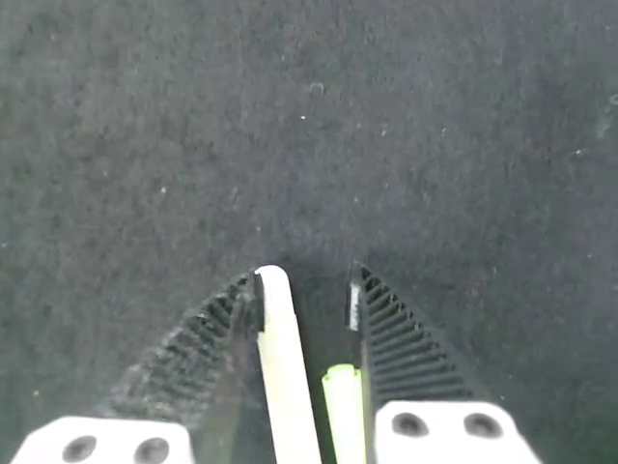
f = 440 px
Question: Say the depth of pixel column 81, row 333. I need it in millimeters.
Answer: 126 mm

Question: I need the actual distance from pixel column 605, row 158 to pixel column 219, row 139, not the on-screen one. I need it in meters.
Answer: 0.127 m

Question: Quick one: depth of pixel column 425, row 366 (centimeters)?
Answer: 9.1 cm

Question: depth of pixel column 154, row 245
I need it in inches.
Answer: 5.1 in

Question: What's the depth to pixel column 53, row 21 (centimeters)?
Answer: 13.1 cm

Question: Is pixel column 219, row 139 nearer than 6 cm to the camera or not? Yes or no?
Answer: No

